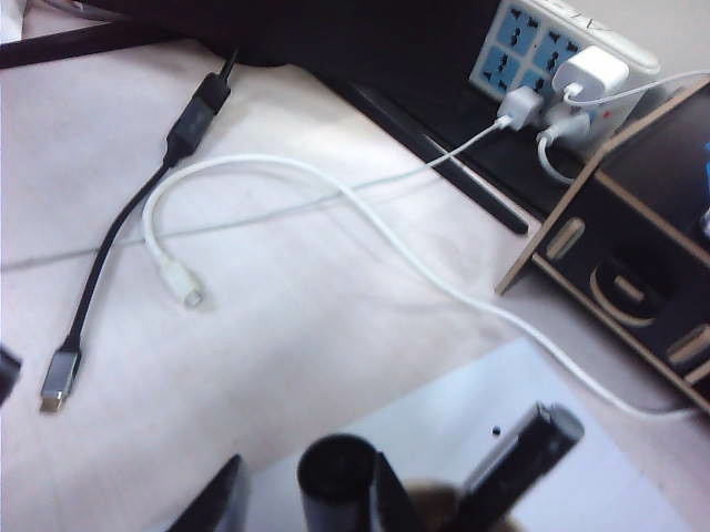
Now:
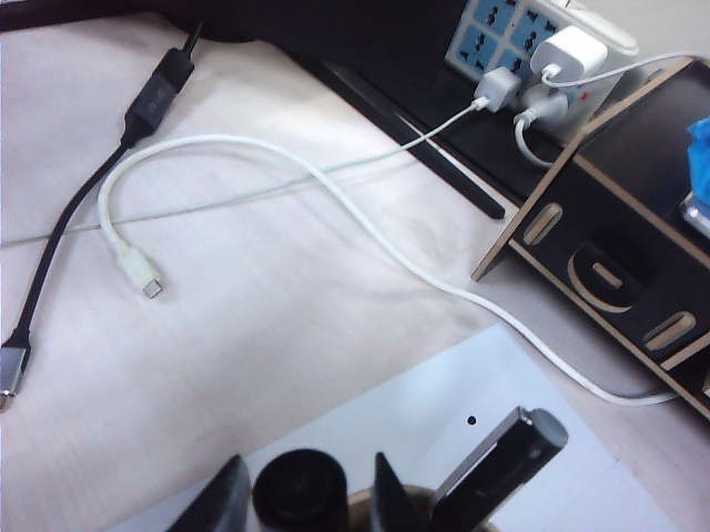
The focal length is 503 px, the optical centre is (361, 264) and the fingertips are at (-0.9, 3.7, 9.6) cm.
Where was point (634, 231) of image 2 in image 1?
[655, 245]
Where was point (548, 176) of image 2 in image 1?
[569, 192]
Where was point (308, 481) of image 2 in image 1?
[345, 462]
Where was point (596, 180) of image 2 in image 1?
[617, 195]
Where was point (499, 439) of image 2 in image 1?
[520, 432]
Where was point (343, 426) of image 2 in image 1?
[370, 433]
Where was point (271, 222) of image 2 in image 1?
[302, 237]
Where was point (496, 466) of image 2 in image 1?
[518, 458]
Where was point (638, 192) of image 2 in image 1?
[658, 207]
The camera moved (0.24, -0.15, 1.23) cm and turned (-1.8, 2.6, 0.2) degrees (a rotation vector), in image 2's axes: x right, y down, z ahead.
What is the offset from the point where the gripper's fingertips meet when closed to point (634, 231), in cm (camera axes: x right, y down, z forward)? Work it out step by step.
In image 1: (655, 245)
Lens distortion: small
With the camera's turn undone = (655, 245) rotated by (1.8, -2.6, -0.2) degrees = (626, 229)
Shift in x = 626 - 634 = -8 px, too small to triangulate
Estimated depth ≈ 24.2 cm
Right of the camera = (x - centre x) * depth / focal length = (634 - 361) * 24.2 / 503 = 13.1 cm
Down from the camera = (y - centre y) * depth / focal length = (231 - 264) * 24.2 / 503 = -1.6 cm
From the fingertips = (right, down, depth) - fingertips = (13.1, -1.6, 24.2) - (-0.9, 3.7, 9.6) = (14.0, -5.3, 14.6) cm
If I closed now, would that point be between the fingertips? no
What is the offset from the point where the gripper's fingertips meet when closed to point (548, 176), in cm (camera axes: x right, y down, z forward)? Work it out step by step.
In image 1: (569, 192)
Lens distortion: small
With the camera's turn undone = (569, 192) rotated by (1.8, -2.6, -0.2) degrees = (543, 177)
Shift in x = 543 - 548 = -5 px, too small to triangulate
Estimated depth ≈ 25.8 cm
Right of the camera = (x - centre x) * depth / focal length = (548 - 361) * 25.8 / 503 = 9.6 cm
Down from the camera = (y - centre y) * depth / focal length = (176 - 264) * 25.8 / 503 = -4.5 cm
From the fingertips = (right, down, depth) - fingertips = (9.6, -4.5, 25.8) - (-0.9, 3.7, 9.6) = (10.5, -8.2, 16.2) cm
If I closed now, would that point be between the fingertips? no
